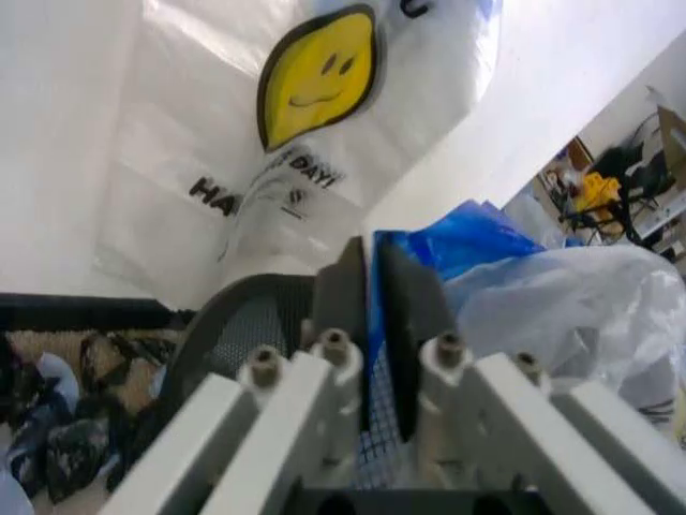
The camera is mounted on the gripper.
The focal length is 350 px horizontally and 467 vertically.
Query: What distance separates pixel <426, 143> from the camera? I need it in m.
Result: 0.370 m
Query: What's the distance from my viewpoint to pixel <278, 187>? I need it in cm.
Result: 38.3 cm
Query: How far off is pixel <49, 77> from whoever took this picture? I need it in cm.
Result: 24.9 cm
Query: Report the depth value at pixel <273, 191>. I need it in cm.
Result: 38.3 cm
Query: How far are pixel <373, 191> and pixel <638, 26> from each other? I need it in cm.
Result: 39.6 cm
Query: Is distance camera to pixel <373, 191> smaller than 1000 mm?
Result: Yes
